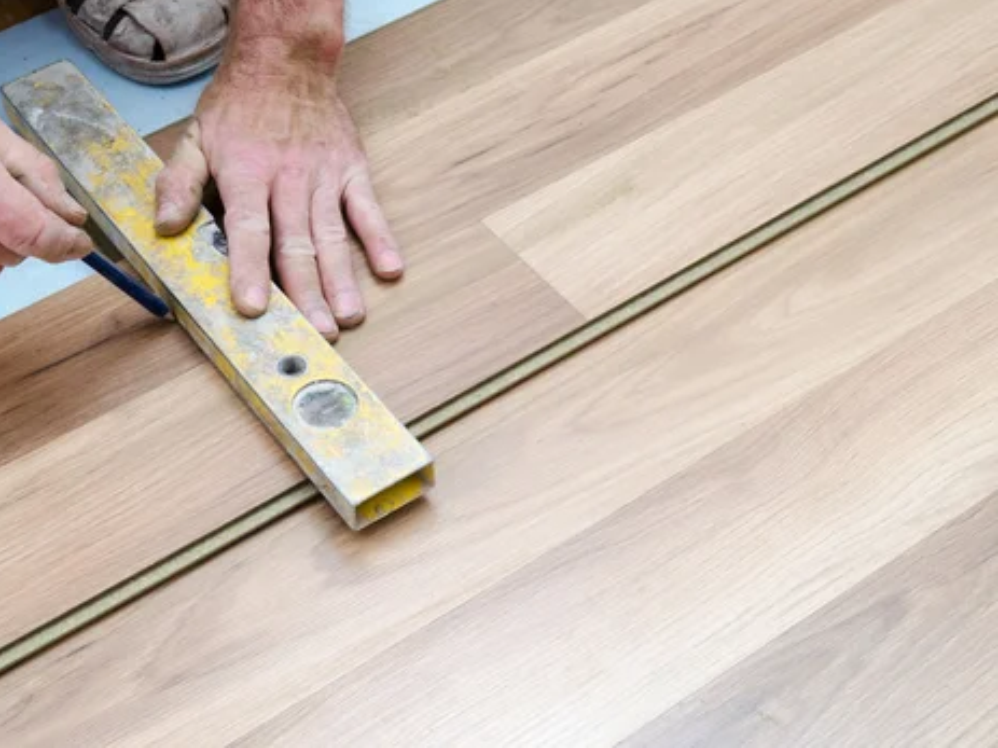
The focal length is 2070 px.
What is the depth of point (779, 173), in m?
1.419
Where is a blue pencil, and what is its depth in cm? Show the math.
Pixel: (126, 283)
Edges: (87, 255), (169, 313)
Apparent size = √((169 - 87)² + (313 - 255)²) = 100 px
Actual size ≈ 6.3 cm
Distance from the camera = focal length × actual size / apparent size = 2070 × 6.3 / 100 = 130.4 cm
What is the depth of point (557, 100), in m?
1.488
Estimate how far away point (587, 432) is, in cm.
128.2
